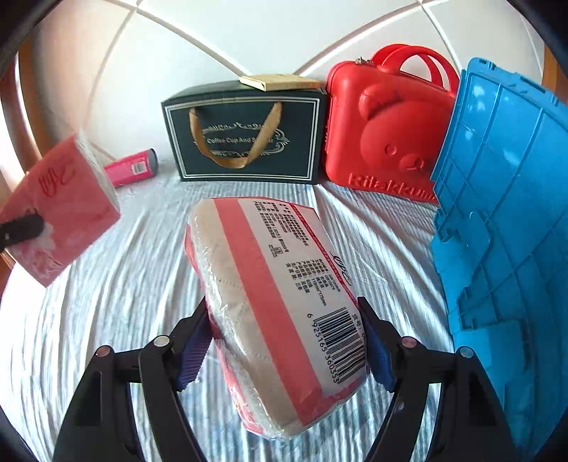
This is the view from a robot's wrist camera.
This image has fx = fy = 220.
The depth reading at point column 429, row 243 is 32 cm.
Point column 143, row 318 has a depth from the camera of 24 cm.
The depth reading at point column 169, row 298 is 26 cm.
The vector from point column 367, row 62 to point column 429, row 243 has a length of 32 cm.
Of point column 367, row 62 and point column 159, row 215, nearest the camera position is point column 367, row 62.
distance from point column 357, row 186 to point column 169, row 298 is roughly 36 cm
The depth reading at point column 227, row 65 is 33 cm.
